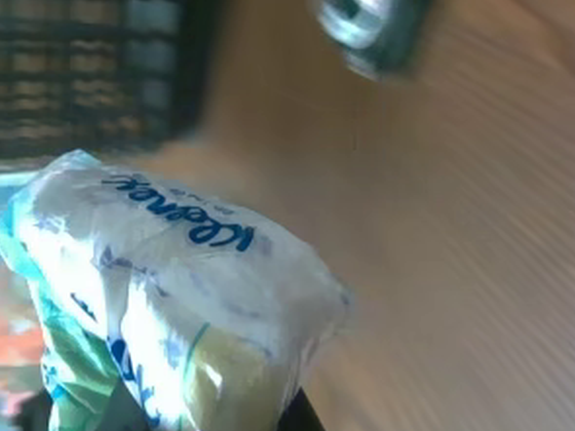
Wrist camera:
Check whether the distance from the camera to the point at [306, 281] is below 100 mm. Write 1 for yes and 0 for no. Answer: 1
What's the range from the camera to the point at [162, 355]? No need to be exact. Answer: 77 mm.
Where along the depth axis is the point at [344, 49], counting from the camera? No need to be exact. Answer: 292 mm.
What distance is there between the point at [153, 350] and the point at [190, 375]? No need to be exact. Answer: 7 mm.
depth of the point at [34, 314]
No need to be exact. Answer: 1168 mm.
